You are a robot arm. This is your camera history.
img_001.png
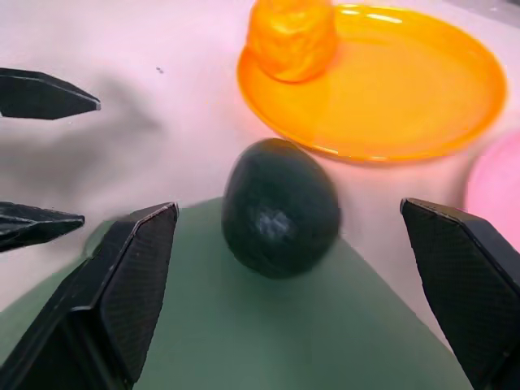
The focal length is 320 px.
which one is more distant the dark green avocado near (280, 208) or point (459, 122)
Point (459, 122).
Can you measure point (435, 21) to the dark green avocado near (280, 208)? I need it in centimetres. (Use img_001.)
26.1 cm.
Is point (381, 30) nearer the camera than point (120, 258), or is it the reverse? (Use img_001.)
Point (120, 258).
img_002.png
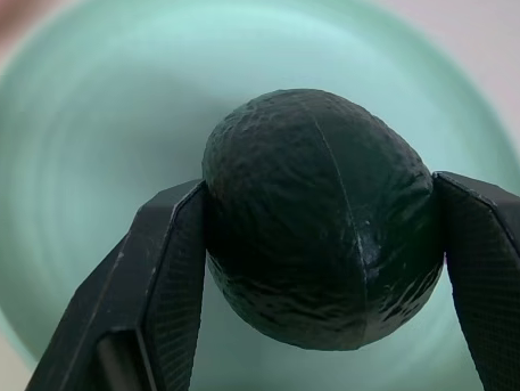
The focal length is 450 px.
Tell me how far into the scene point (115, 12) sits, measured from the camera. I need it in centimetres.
18.1 cm.
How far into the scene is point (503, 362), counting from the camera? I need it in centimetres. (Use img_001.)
6.0 cm.
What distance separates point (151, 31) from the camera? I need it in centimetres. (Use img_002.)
18.5 cm.
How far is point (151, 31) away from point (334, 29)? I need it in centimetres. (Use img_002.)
8.5 cm.
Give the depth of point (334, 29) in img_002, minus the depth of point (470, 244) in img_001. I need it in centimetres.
14.1 cm.
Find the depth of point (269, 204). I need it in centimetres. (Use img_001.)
13.9 cm.
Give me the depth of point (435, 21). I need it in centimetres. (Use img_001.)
28.2 cm.
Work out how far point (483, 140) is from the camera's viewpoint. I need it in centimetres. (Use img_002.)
18.5 cm.
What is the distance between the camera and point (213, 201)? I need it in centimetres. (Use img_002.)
9.2 cm.
